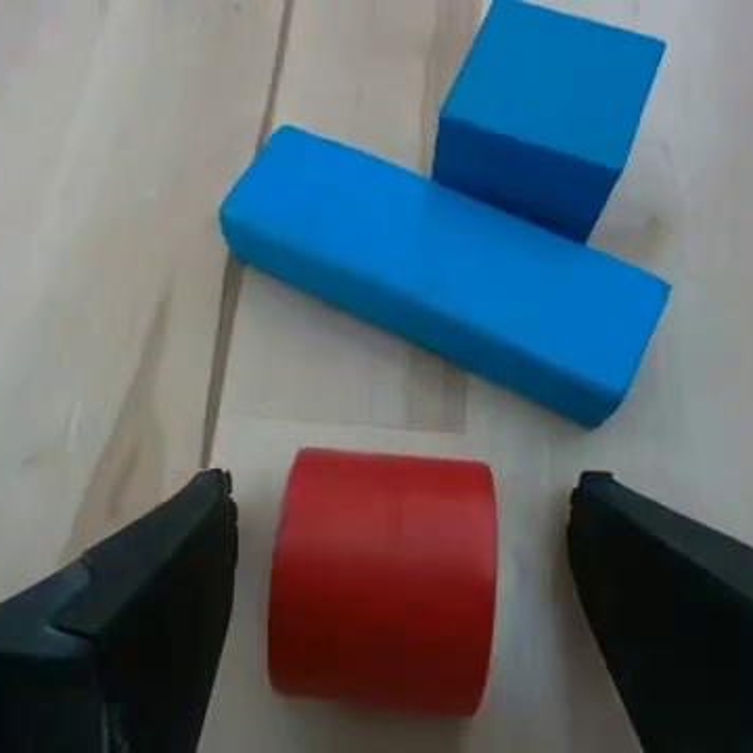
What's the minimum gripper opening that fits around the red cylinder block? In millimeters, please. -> 29 millimetres
